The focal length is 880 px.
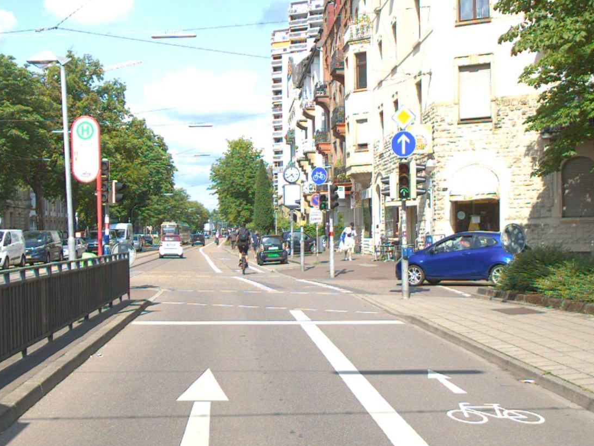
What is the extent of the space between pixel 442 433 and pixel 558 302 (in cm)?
972

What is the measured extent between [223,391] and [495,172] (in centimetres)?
2584

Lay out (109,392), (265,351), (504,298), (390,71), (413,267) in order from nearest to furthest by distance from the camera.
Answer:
1. (109,392)
2. (265,351)
3. (504,298)
4. (413,267)
5. (390,71)

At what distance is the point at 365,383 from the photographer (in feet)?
29.8

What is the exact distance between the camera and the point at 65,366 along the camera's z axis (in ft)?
30.3

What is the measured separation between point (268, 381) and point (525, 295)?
394 inches

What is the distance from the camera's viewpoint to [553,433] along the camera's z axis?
6931mm

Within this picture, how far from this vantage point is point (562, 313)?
14.7 meters

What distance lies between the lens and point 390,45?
4301cm

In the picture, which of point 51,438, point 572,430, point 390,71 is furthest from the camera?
point 390,71

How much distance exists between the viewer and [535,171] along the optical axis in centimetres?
2946

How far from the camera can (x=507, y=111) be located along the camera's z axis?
32581 millimetres

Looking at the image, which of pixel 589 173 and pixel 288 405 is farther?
pixel 589 173

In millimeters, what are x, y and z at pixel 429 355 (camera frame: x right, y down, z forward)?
(1652, 1580, 11112)

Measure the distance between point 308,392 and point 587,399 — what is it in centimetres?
257

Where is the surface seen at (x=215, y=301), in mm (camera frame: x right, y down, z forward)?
(-1828, 1670, 19734)

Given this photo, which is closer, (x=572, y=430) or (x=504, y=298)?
(x=572, y=430)

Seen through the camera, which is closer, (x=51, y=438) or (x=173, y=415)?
(x=51, y=438)

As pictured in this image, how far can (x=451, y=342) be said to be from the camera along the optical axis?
1258 cm

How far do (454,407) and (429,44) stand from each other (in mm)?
28217

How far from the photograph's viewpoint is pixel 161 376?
9247mm

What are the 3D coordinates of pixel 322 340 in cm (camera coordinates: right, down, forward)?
(35, 160, 1261)

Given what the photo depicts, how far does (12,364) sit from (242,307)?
30.9 feet
